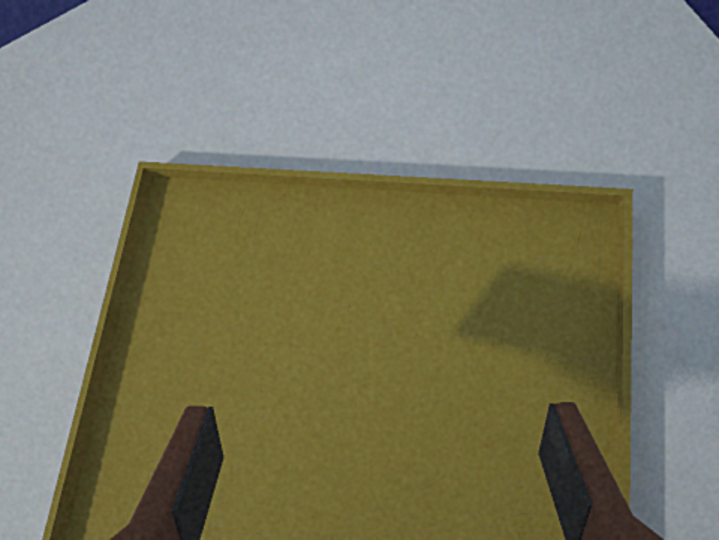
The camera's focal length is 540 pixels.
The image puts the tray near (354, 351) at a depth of 18.1 centimeters.
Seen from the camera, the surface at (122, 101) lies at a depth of 22.9 centimeters.
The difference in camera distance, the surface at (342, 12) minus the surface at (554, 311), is 4.9 centimeters.
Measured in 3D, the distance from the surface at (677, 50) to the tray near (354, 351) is 15.9 centimeters.
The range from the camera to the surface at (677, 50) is 19.0 centimeters.
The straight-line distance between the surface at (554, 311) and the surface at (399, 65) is 11.1 centimeters.
